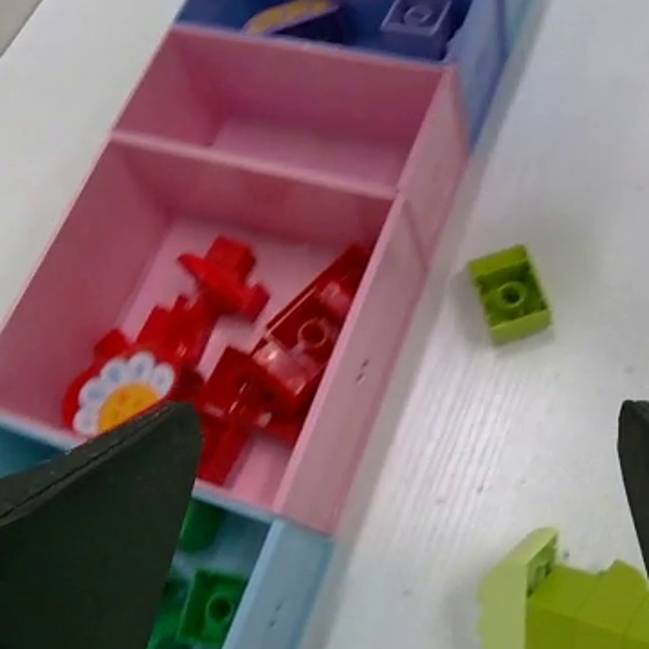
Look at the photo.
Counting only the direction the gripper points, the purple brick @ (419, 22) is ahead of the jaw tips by 12 inches.
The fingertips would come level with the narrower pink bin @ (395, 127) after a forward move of 10 inches.
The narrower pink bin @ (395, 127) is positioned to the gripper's left.
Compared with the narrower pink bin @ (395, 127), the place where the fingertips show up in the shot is lower.
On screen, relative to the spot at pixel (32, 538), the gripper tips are higher.
